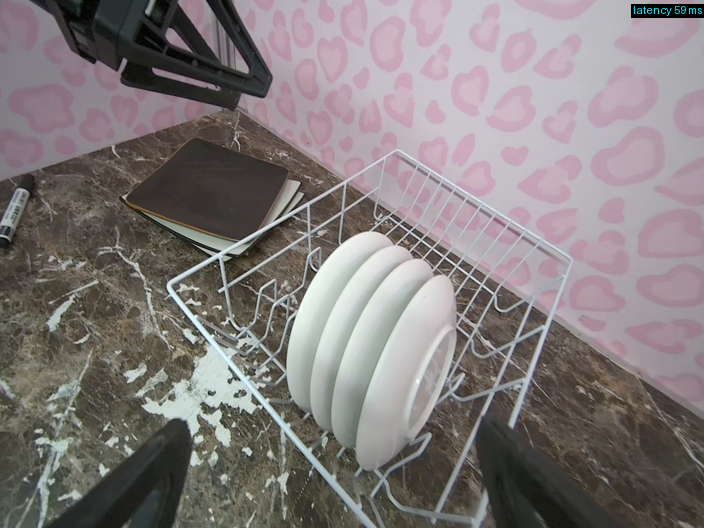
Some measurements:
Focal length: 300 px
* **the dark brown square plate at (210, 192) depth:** 48cm
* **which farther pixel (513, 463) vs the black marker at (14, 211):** the black marker at (14, 211)
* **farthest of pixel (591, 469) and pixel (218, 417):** pixel (591, 469)
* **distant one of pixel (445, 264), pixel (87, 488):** pixel (445, 264)
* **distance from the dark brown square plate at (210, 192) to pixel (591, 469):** 66cm
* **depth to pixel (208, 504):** 28cm
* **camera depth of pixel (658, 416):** 48cm
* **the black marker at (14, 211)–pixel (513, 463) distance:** 64cm
